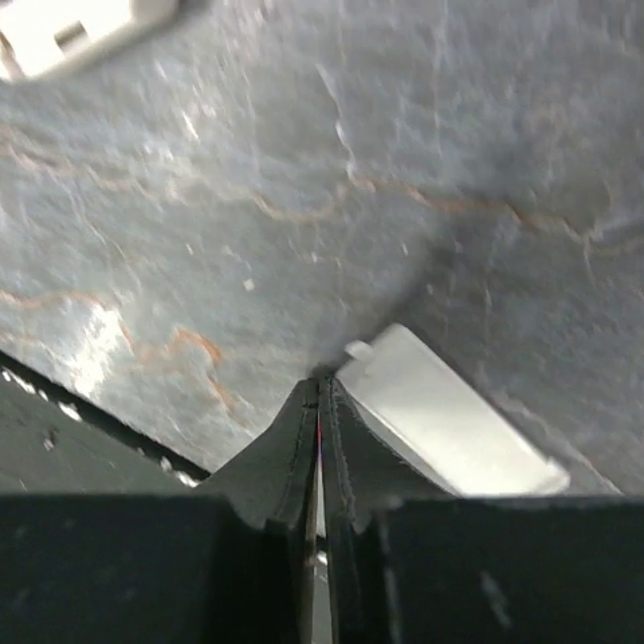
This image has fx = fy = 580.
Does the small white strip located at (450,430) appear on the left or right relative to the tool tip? For the small white strip located at (450,430), it's right.
